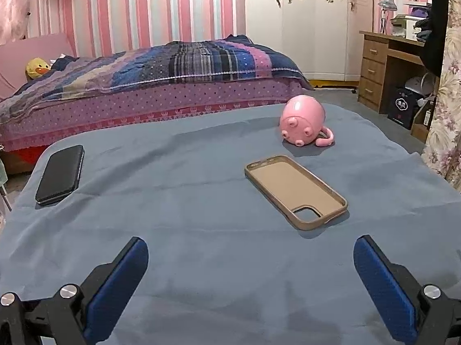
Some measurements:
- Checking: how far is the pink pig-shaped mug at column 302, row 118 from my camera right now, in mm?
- The estimated depth of the pink pig-shaped mug at column 302, row 118 from the camera is 404 millimetres.
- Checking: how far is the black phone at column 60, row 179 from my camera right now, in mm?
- The estimated depth of the black phone at column 60, row 179 from the camera is 327 millimetres.
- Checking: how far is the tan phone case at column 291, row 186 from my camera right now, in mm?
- The estimated depth of the tan phone case at column 291, row 186 from the camera is 331 millimetres.
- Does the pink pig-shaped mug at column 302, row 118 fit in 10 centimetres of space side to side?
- yes
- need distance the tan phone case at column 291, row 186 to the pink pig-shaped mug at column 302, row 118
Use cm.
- The direct distance between the tan phone case at column 291, row 186 and the pink pig-shaped mug at column 302, row 118 works out to 13.3 centimetres.
